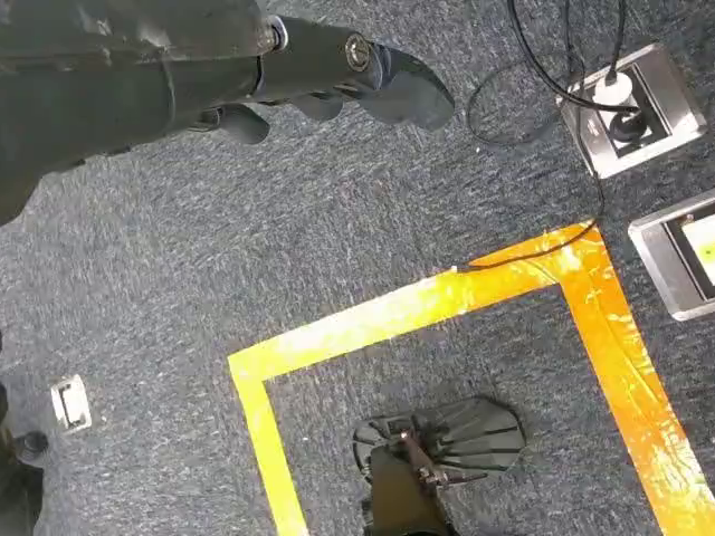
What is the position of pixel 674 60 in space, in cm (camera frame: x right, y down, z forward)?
(34.9, -22.9, 55.6)

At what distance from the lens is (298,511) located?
74.4cm

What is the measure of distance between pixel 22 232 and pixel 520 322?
1145 millimetres

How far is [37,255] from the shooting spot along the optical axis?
3.564 feet

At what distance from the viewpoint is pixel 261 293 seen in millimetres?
791

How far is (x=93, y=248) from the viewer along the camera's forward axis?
0.997 m

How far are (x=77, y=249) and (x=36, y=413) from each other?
0.393 meters

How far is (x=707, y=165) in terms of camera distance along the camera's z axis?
0.538 meters

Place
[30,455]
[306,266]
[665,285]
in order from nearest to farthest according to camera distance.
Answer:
[665,285] → [306,266] → [30,455]

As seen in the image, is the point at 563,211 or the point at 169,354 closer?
the point at 563,211

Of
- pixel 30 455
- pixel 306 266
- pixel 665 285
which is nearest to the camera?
pixel 665 285

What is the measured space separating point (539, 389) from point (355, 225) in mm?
330

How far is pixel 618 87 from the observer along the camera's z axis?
54.1 centimetres

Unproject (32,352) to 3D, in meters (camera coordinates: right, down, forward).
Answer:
(-0.751, 0.196, 1.069)

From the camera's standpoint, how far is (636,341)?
21.94 inches

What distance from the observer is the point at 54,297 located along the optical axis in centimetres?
104.5

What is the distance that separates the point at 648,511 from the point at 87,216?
1.084 meters

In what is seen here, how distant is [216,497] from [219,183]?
54.7 centimetres

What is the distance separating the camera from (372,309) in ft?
2.302

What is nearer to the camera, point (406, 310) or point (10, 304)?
point (406, 310)

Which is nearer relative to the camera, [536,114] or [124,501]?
[536,114]

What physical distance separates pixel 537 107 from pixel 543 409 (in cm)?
37.0

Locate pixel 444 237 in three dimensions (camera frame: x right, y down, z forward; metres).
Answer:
(0.115, -0.041, 0.661)
